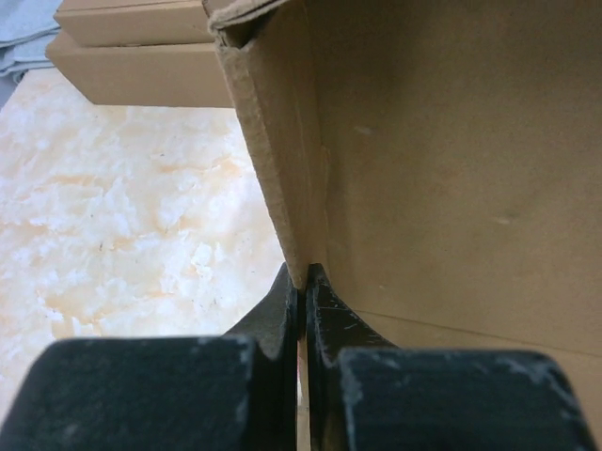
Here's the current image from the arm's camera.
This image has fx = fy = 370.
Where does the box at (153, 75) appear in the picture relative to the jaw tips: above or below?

Above

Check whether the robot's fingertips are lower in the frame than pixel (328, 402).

No

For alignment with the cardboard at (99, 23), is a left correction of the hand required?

Yes

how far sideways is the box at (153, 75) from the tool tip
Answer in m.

0.133 meters to the left

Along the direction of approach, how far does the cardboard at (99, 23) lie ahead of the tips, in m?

0.213 meters

